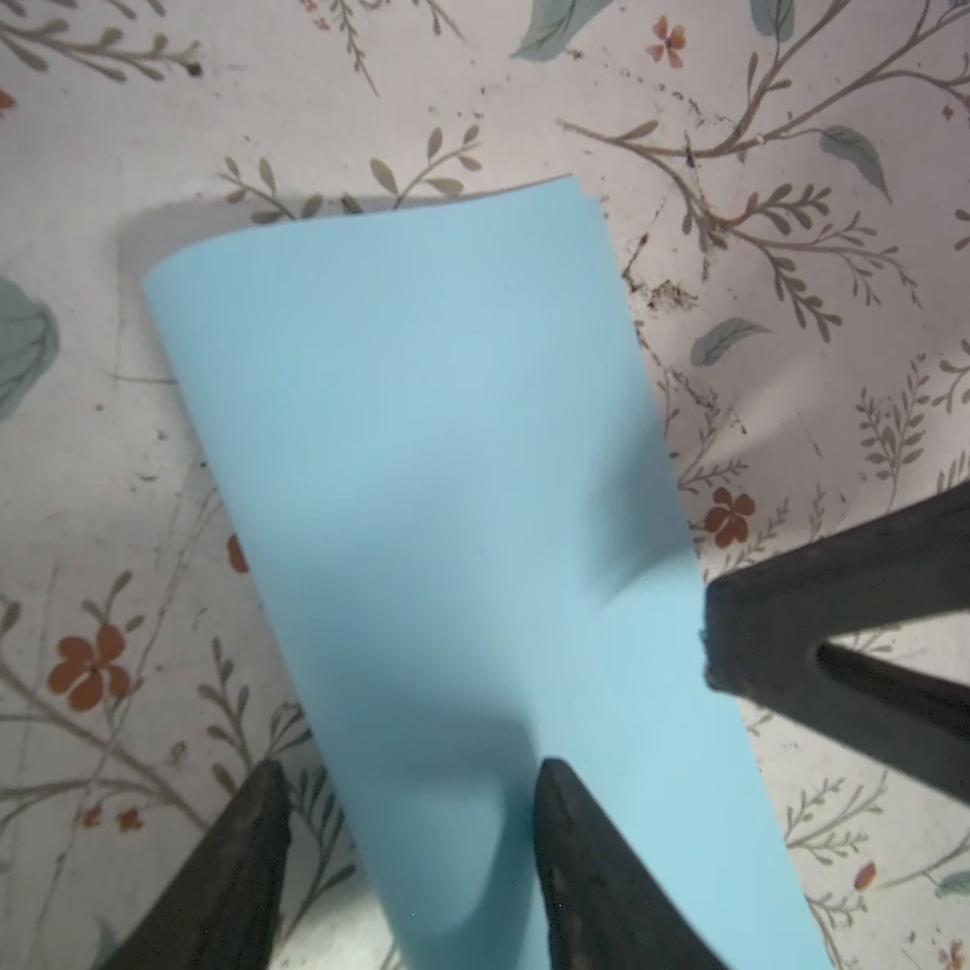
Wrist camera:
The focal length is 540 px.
Query: How far to go forward till I'm level with the paper at (406, 358) in mm?
Result: ~40 mm
Query: Is the arm lined up on the paper at (406, 358), give or take 30 mm? Reply YES or NO.
Result: NO
